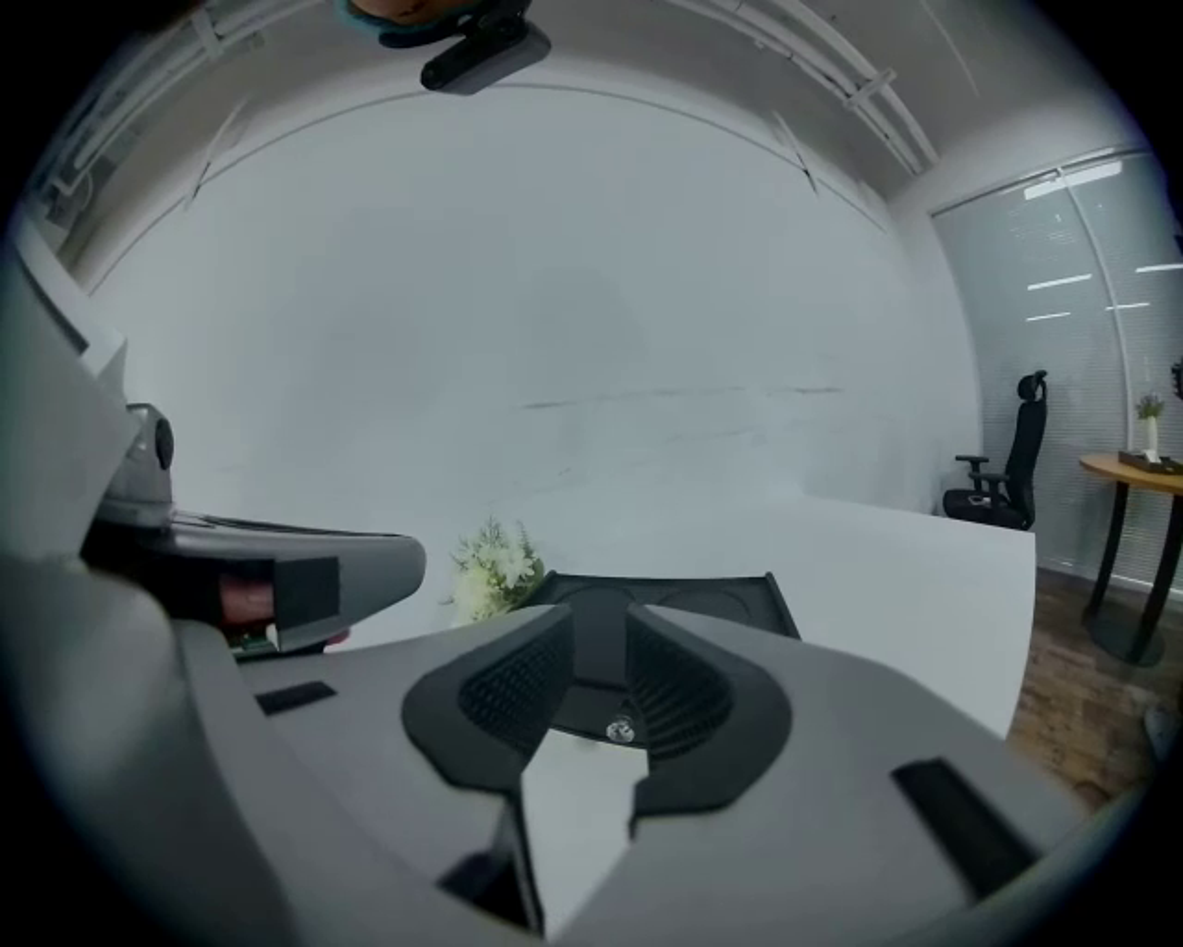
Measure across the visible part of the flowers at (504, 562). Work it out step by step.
True size ≈ 12.0 cm
Endpoints: (453, 582), (536, 551)
Size in the image = √((536 − 453)² + (582 − 551)²) = 89 px
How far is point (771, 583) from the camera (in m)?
0.213
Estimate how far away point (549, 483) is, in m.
0.499
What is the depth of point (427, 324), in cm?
41.7
